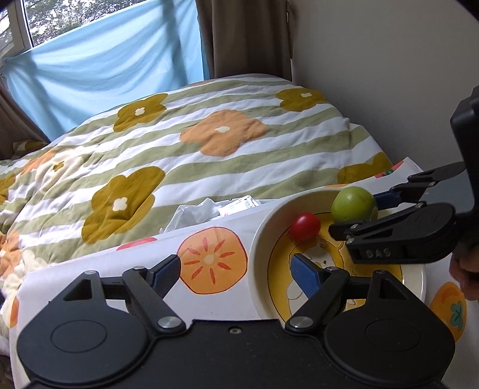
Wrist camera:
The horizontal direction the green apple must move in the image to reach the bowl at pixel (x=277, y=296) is left.
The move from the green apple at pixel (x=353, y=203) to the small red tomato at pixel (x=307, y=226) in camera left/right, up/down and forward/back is 1.6 in to the left, 1.0 in down and 1.3 in forward.
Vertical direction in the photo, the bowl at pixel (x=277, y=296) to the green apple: up.
